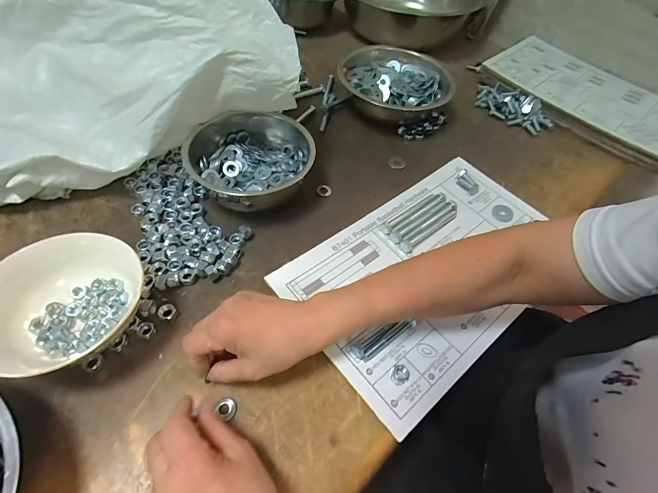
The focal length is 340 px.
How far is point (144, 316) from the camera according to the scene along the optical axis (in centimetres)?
38.2

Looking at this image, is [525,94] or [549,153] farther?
[525,94]

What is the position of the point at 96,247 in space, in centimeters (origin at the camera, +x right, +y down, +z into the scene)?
(-24.6, 0.1, 37.0)

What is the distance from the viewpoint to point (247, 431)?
1.076 ft

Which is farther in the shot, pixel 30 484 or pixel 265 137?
pixel 265 137

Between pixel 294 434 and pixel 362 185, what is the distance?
36.1 cm

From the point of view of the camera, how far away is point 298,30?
2.772 ft

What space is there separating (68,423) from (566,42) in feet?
3.903

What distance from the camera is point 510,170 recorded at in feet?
1.941

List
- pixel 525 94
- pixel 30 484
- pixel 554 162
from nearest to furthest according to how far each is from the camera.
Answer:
pixel 30 484, pixel 554 162, pixel 525 94

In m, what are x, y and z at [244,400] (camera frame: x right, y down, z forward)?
(-0.084, 0.156, 0.346)

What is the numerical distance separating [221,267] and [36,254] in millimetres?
175

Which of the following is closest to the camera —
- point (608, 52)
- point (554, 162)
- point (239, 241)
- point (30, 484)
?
point (30, 484)

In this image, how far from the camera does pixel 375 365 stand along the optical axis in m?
0.355

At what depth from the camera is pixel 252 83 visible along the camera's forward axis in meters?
0.421

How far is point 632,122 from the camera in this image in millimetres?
659

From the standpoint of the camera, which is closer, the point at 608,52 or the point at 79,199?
the point at 79,199

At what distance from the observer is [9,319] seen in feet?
1.069

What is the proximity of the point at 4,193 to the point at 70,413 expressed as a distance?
293 millimetres

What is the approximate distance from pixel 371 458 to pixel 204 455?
15.8 cm

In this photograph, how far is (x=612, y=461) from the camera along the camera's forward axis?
0.184m

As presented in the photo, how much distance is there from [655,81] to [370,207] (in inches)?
29.58

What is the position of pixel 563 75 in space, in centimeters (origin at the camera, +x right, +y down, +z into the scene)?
(53.7, -39.0, 76.2)
